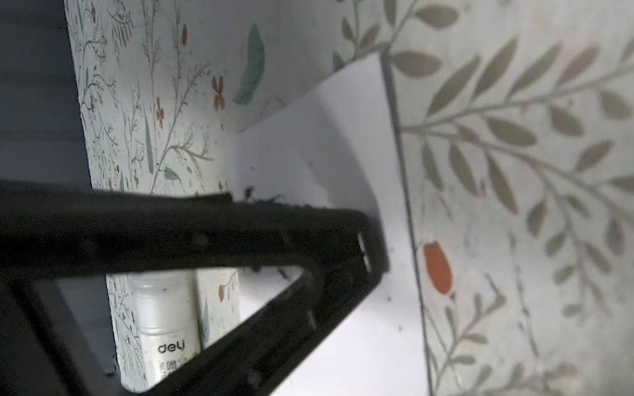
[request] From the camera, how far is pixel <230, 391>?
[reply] 80 millimetres
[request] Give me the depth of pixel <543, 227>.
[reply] 57 millimetres
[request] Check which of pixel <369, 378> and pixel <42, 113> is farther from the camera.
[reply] Pixel <42, 113>
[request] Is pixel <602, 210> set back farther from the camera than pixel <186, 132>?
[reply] No
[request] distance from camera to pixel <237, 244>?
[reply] 78 millimetres
